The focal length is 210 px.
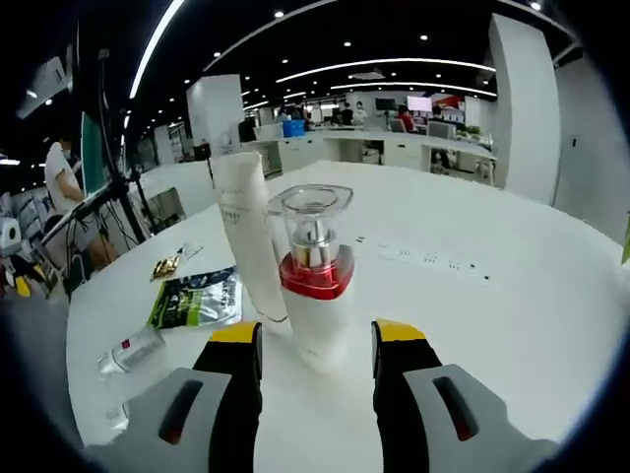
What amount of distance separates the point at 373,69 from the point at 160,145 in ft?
20.705

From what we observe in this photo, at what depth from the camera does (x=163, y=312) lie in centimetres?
22.6

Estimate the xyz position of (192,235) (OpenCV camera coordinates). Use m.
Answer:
(-0.297, 0.006, 0.436)

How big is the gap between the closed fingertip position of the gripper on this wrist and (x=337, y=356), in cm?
5.4

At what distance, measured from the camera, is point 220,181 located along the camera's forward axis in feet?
0.458

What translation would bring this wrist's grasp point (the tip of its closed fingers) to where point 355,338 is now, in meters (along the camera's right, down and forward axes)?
(0.030, 0.055, 0.068)

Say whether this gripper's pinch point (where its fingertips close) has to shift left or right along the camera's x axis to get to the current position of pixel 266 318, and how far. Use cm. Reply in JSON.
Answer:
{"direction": "left", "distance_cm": 6.3}

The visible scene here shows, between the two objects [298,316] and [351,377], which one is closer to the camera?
[298,316]

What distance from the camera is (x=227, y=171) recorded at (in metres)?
0.133

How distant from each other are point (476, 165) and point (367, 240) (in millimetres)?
4580

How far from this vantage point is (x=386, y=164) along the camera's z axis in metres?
2.020

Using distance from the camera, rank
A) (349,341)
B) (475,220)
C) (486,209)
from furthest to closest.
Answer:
(486,209) → (475,220) → (349,341)

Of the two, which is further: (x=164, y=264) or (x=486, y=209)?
(x=486, y=209)

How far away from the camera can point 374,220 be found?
1.353ft

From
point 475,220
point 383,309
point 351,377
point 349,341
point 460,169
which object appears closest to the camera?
point 351,377

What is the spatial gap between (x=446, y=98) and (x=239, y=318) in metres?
6.493

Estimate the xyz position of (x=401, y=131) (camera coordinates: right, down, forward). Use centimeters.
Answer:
(159.6, -191.0, 337.9)

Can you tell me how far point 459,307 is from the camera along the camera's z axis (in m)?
0.201

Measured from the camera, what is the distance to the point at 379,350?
0.078 m

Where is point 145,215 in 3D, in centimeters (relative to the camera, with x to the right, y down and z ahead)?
(-150.8, -15.3, 137.2)

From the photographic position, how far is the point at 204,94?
128.61 inches

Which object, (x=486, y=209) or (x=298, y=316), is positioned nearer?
(x=298, y=316)

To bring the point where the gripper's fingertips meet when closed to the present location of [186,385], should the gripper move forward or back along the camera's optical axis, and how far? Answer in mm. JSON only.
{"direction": "back", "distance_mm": 85}

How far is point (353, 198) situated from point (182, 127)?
6038 mm

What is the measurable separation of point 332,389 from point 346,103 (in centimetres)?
640.8

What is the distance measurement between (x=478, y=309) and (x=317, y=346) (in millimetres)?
209

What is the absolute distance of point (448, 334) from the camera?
17.4 cm
